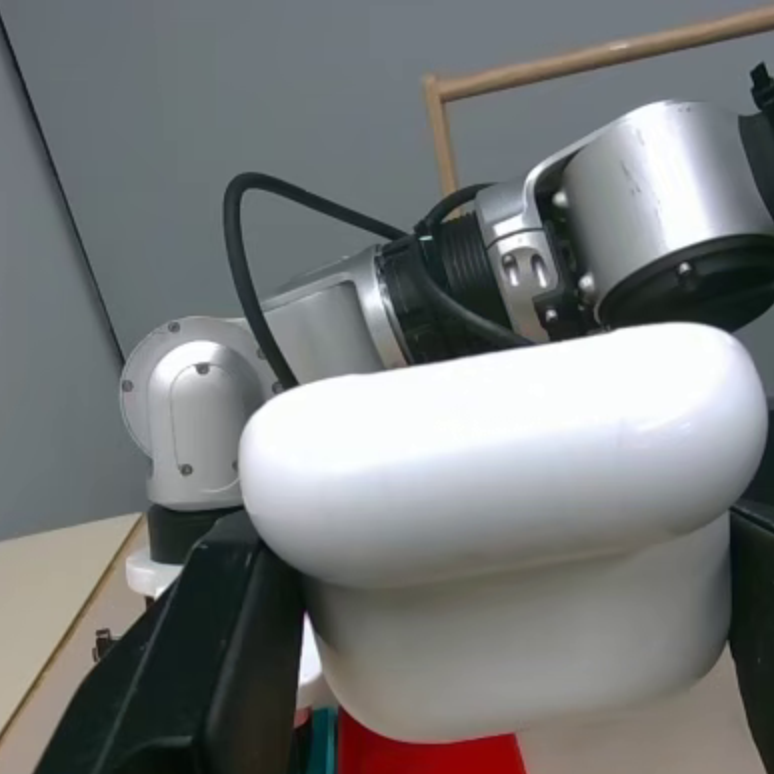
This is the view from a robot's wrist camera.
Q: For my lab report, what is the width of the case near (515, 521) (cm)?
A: Best guess: 4.4 cm.
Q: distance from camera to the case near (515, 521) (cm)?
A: 7.5 cm, roughly.
